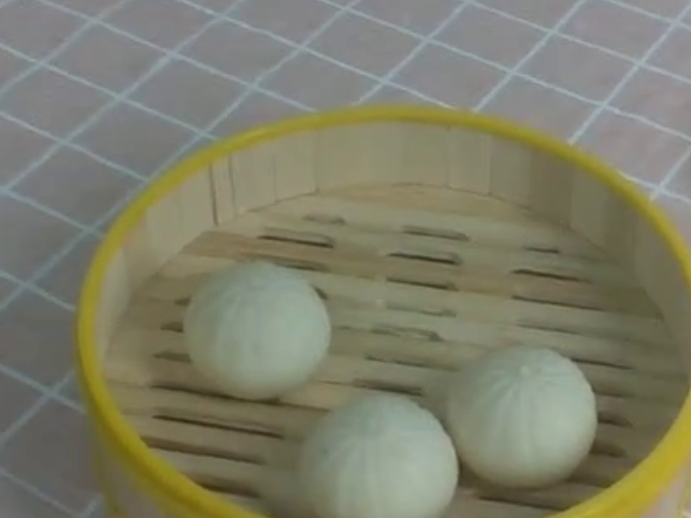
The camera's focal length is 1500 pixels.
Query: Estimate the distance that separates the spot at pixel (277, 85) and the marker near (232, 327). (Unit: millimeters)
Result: No marker in this image
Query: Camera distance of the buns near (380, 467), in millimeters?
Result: About 457 mm
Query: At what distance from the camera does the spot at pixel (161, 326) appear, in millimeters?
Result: About 542 mm
